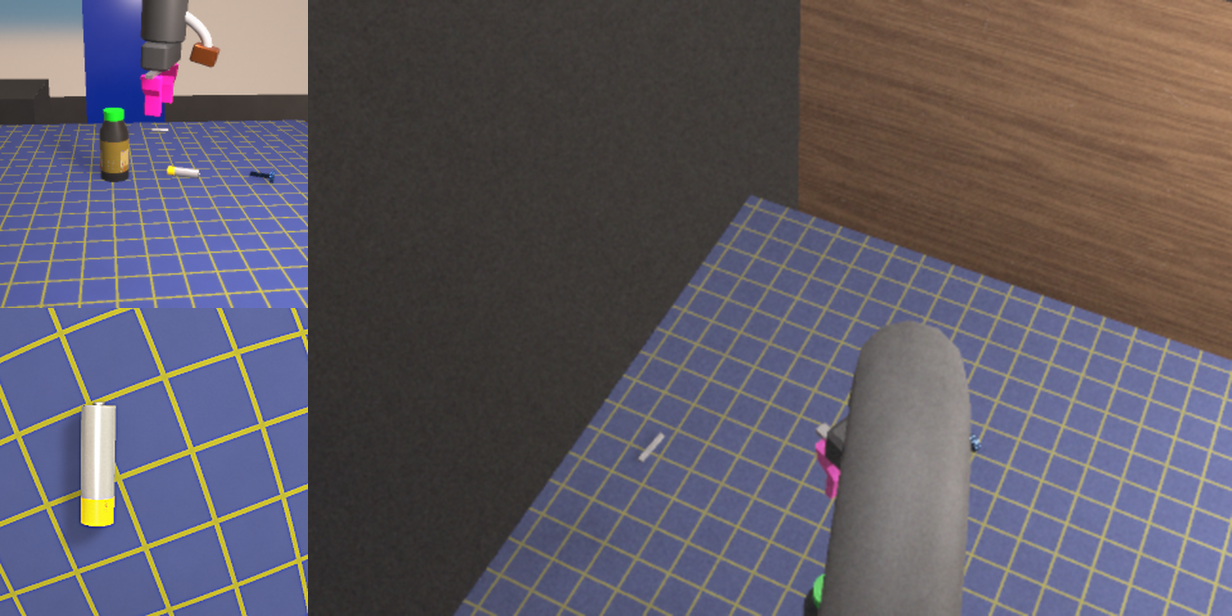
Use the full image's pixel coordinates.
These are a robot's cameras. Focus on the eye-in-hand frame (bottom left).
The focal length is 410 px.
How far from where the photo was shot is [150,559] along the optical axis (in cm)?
18.6

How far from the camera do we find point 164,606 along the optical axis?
0.19m

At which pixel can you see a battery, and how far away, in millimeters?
(98,463), 165 millimeters

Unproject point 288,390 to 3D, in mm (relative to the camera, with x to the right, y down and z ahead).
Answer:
(62, -34, 181)

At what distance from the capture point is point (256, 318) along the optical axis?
0.18m

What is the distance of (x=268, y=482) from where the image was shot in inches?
7.31

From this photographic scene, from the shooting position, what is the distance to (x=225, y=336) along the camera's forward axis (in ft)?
0.58

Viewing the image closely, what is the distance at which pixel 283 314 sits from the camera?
6.96 inches

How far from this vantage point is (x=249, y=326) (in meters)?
0.18

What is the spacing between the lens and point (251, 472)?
184 mm

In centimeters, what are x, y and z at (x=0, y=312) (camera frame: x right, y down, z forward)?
(-6.6, -6.9, 16.8)
